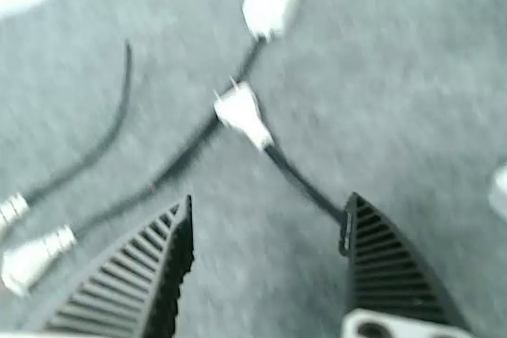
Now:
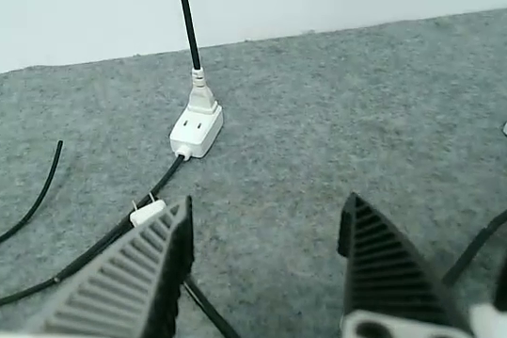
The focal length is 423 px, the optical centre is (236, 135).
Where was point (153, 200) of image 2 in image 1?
[235, 84]
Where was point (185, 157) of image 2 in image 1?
[265, 35]
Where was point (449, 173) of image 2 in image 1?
out of view
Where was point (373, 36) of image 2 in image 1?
out of view
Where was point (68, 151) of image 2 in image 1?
[141, 54]
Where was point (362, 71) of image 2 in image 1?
out of view
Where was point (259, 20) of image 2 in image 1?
out of view
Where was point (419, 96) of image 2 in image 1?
out of view
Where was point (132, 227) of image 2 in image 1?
[219, 121]
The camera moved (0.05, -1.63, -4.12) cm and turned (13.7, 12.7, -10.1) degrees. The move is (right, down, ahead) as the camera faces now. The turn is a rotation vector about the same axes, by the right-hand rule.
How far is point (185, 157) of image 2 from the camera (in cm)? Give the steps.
Same point in image 1: (265, 35)
Lens distortion: small
Corrected for the turn = (265, 35) rotated by (-13.7, -12.7, 10.1) degrees = (179, 136)
Disparity in y = 136 − 157 = -21 px
Pixels from centre = 136 − 135 = 1 px
Depth = (focal length × move down − pixels from centre × move ahead) / disparity = (423 × (-1.63) − 1 × (-4.12)) / (-21) = (-689.49 − (-4.12)) / (-21) = -685.37 / (-21) = 32.6 cm
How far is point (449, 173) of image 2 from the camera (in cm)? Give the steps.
Same point in image 1: out of view, so can't triangulate
Depth ≈ 31.4 cm
